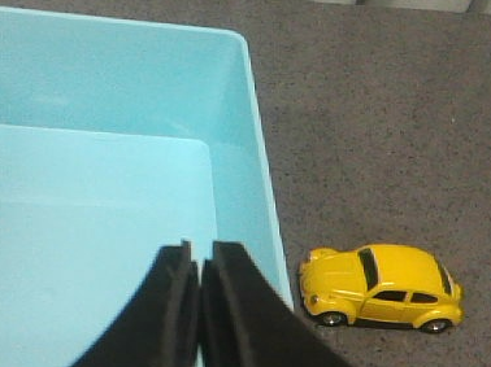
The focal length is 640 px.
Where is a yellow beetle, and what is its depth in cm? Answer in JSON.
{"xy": [382, 283], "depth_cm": 39.0}
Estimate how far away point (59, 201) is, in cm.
44.1
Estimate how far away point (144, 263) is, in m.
0.41
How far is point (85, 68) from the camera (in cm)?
45.4
